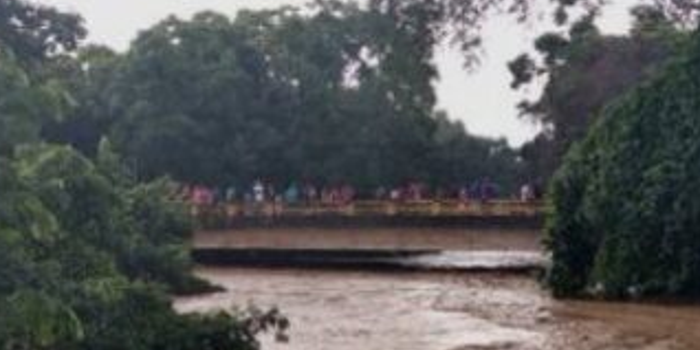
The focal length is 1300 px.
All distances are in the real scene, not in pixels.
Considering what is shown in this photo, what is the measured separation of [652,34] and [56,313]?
28946 mm

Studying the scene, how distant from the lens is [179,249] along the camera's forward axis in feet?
77.2

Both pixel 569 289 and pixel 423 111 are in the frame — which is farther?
pixel 423 111

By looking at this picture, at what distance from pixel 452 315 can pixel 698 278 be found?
15.5 ft

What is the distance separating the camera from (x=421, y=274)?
29.5 metres

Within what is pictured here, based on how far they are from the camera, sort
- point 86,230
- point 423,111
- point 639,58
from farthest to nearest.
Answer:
point 423,111
point 639,58
point 86,230

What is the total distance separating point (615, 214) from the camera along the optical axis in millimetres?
23002

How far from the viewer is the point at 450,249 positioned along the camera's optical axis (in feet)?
119

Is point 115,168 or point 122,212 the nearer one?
point 122,212

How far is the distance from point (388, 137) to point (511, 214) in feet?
20.8

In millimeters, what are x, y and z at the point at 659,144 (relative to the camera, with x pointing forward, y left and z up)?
(22742, -5357, 525)

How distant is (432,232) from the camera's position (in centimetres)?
3911

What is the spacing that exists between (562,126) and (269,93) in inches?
388

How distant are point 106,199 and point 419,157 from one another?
3170cm

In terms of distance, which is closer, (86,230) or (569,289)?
(86,230)

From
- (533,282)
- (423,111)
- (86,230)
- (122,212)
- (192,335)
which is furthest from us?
(423,111)

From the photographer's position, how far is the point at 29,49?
3295cm

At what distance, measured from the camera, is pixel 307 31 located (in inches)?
1750

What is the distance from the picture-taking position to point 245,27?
4394cm

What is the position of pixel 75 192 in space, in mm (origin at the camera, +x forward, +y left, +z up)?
(13599, 2895, -186)

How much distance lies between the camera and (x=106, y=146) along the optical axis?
20638 millimetres

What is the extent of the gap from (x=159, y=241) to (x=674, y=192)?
9143 mm

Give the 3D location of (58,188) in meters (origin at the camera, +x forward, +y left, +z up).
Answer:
(5.62, 1.27, -0.06)
